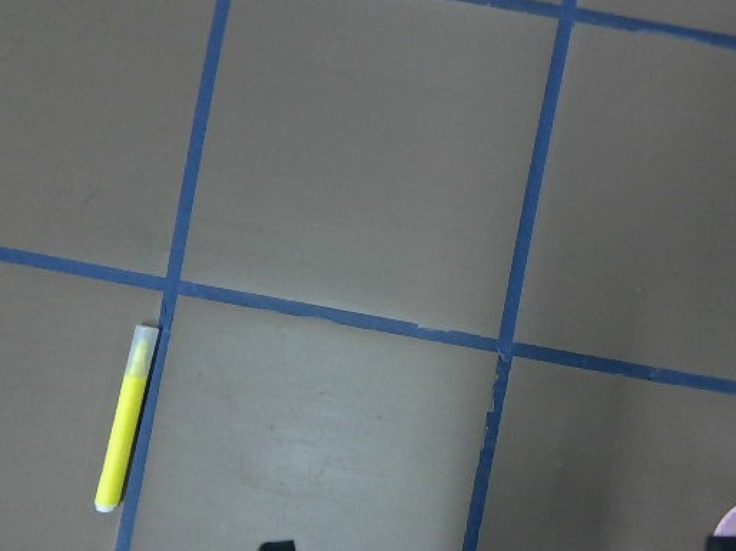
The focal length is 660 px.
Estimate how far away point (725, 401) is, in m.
0.46
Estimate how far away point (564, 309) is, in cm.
46.5
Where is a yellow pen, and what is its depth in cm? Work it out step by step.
Position in the image: (126, 420)
Endpoints: (105, 511), (147, 327)
Size in pixels = √((147 − 105)² + (511 − 327)²) = 189 px
Real size ≈ 13.1 cm
Depth = focal length × real size ÷ size in pixels = 660 × 13.1 ÷ 189 = 45.7 cm
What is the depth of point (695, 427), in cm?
46.3
